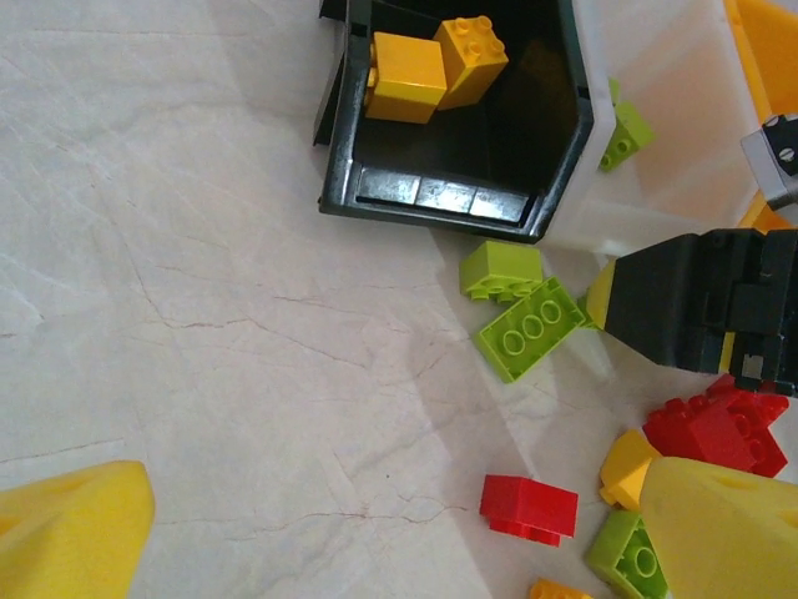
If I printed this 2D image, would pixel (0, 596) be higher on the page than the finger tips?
no
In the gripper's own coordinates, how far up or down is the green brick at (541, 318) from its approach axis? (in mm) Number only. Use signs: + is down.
54
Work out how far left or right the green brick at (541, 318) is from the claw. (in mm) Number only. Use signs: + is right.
82
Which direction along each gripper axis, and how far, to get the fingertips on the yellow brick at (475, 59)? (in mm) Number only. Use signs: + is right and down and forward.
(46, -74, 231)
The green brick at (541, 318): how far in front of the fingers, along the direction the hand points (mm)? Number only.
169
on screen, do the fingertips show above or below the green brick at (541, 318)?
below
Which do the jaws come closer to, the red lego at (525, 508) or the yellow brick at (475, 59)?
red lego
